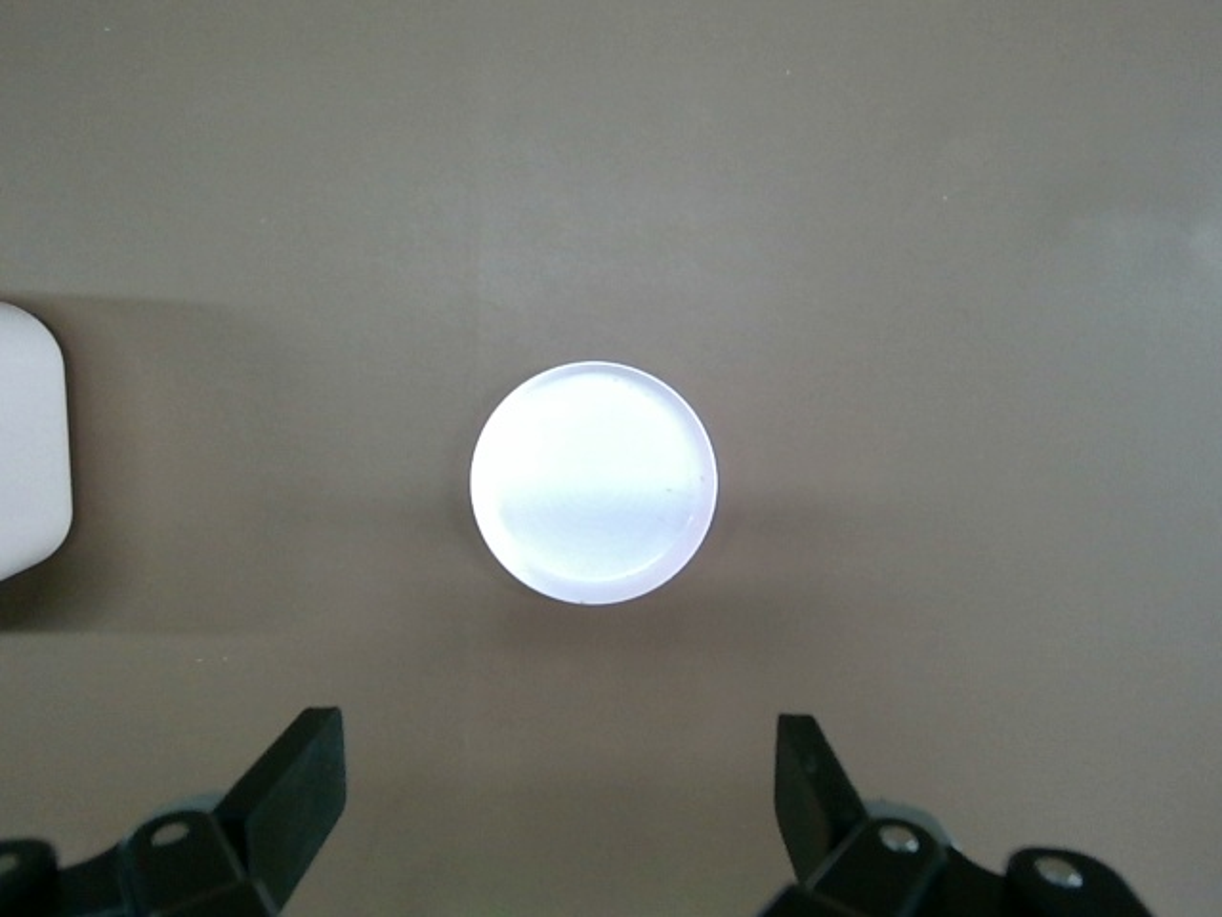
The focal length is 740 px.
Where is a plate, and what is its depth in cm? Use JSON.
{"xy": [592, 463], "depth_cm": 57.2}
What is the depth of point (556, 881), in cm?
61.7
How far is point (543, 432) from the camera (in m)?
0.567
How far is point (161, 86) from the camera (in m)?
0.526
